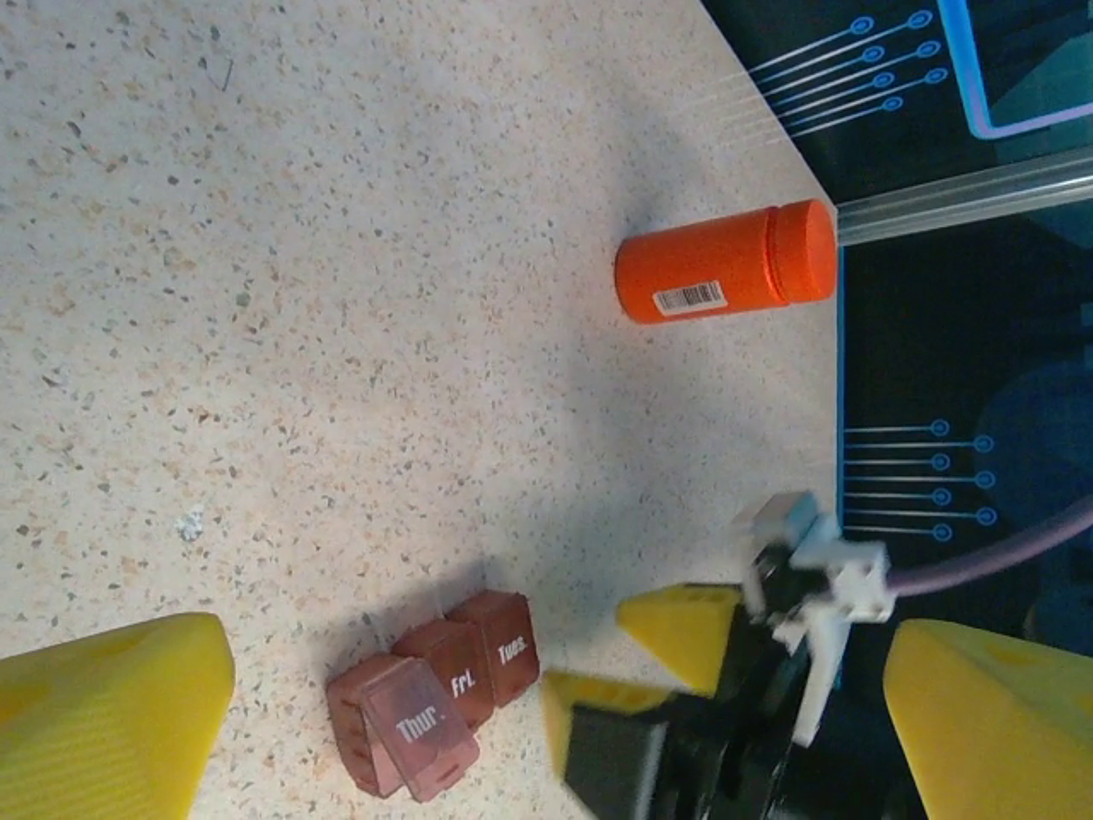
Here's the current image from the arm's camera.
**Question:** How much length does the orange bottle at pixel <757, 260> have in meters? Number only.
**Answer:** 0.116

**Question:** What's the orange bottle at pixel <757, 260>'s width in meters? Number only.
**Answer:** 0.049

**Question:** What's the depth to the white barcode label at pixel <701, 298> in meters? Number only.
**Answer:** 0.355

**Question:** Where along the depth axis is the orange bottle at pixel <757, 260>, counting from the camera in meters? Number only.
**Answer:** 0.327

